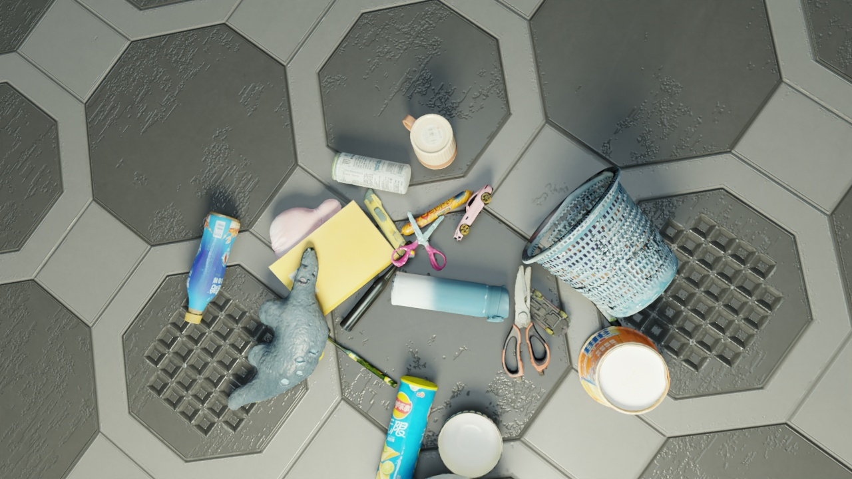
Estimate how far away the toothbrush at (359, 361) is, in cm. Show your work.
Edges: (327, 337), (397, 385)
Physical size across the line of sight ≈ 16.3 cm
Apparent size = √((397 - 327)² + (385 - 337)²) = 85 px
Focal length ≈ 610 px
Depth = focal length × physical size / apparent size = 610 × 16.3 / 85 = 117.0 cm
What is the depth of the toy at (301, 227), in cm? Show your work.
Edges: (272, 249), (335, 199)
Physical size across the line of sight ≈ 15.7 cm
Apparent size = √((335 - 272)² + (249 - 199)²) = 80 px
Depth = focal length × physical size / apparent size = 610 × 15.7 / 80 = 119.7 cm
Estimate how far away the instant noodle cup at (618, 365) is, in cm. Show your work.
Edges: (578, 370), (668, 370)
Physical size across the line of sight ≈ 15.9 cm
Apparent size = 668 - 578 = 90 px
Depth = focal length × physical size / apparent size = 610 × 15.9 / 90 = 107.8 cm
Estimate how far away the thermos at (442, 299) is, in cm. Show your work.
Edges: (392, 288), (509, 305)
Physical size across the line of sight ≈ 22.2 cm
Apparent size = √((509 - 392)² + (305 - 288)²) = 118 px
Depth = focal length × physical size / apparent size = 610 × 22.2 / 118 = 114.8 cm
